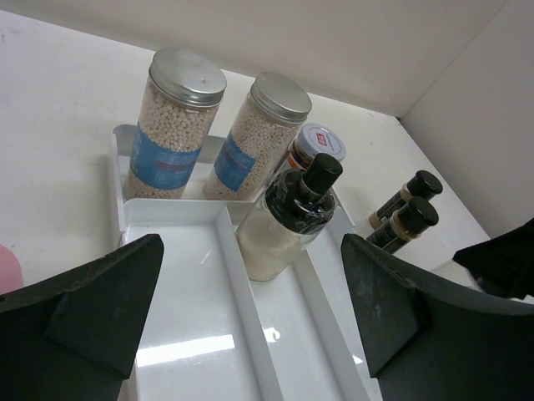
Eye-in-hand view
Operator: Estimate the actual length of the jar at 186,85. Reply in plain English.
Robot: It's 13.2 cm long.
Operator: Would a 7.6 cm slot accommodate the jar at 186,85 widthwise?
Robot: Yes
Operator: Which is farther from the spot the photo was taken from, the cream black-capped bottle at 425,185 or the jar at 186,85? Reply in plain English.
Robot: Probably the cream black-capped bottle.
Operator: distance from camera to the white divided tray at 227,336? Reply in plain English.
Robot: Somewhere near 28.6 cm.
